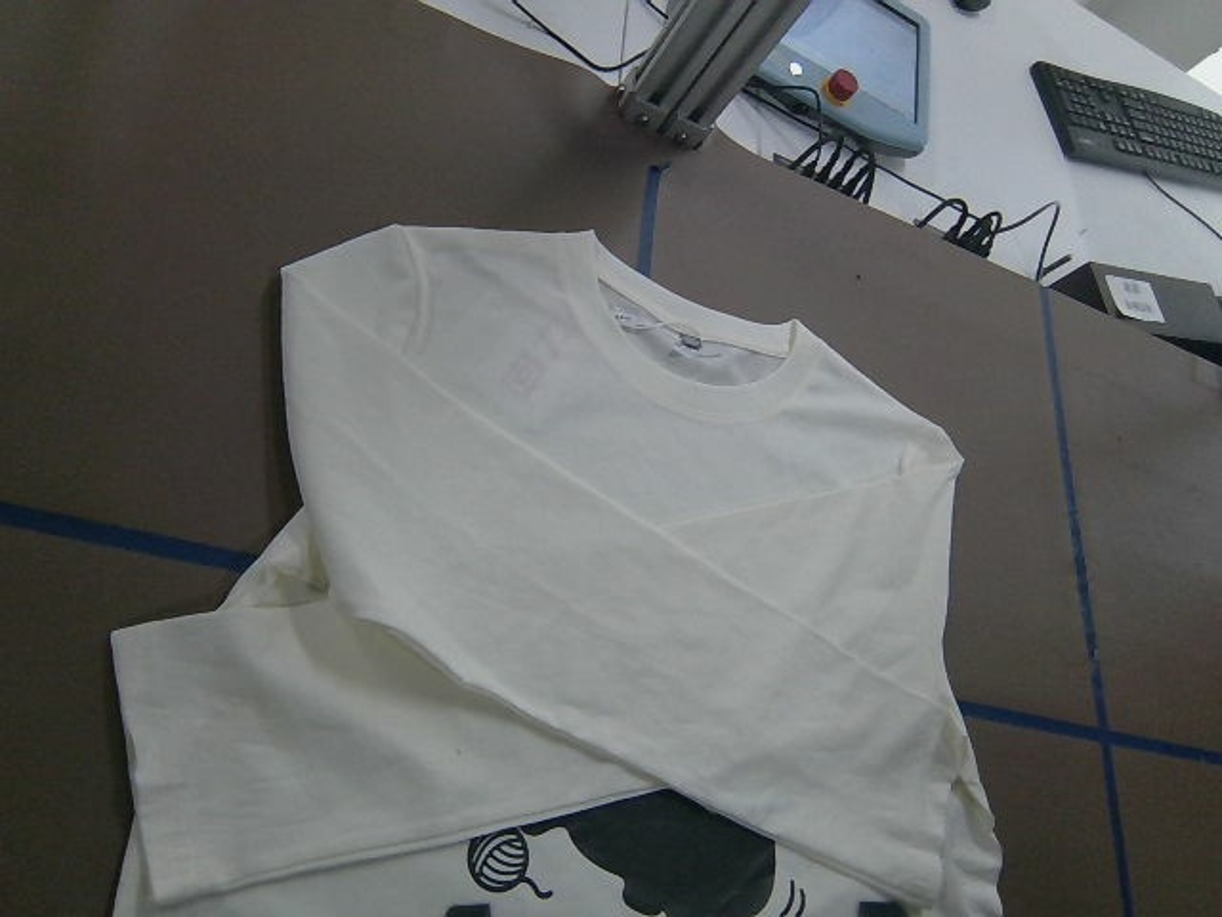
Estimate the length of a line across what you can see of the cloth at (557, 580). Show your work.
Real span ~ 34.9 cm
Opposite edges: (555, 813), (562, 235)
Span in the image = sqrt((562 - 555)**2 + (813 - 235)**2) = 578 px
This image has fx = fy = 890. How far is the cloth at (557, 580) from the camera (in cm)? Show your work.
Depth = focal length * real span / span in the image = 890 * 34.9 / 578 = 53.7 cm
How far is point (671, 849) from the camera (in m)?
0.468
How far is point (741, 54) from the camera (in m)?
0.581
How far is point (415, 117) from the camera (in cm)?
56.0
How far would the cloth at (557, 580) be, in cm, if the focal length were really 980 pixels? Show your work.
Depth = focal length * real span / span in the image = 980 * 34.9 / 578 = 59.2 cm
